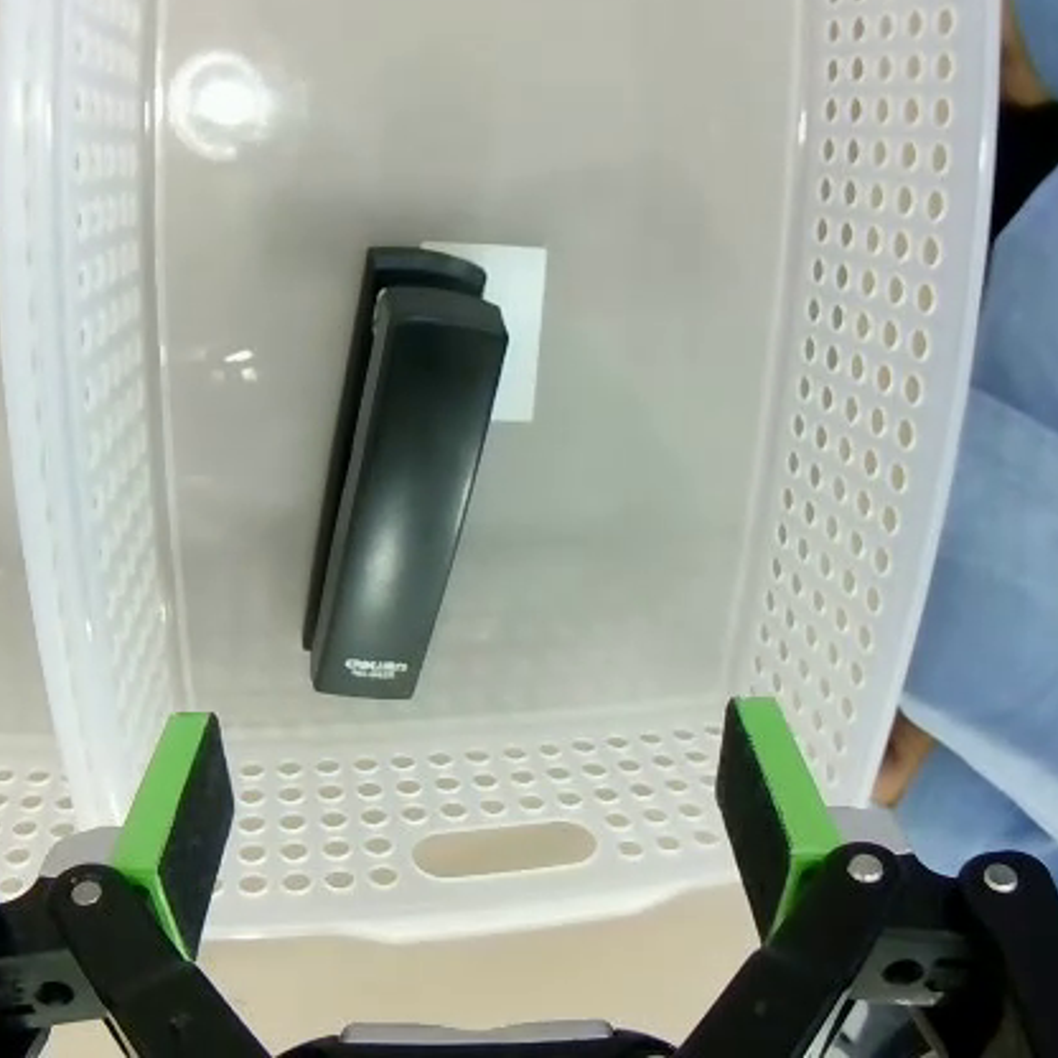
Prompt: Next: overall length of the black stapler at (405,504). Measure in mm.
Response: approximately 120 mm

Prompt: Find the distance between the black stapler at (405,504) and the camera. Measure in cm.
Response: approximately 21.6 cm

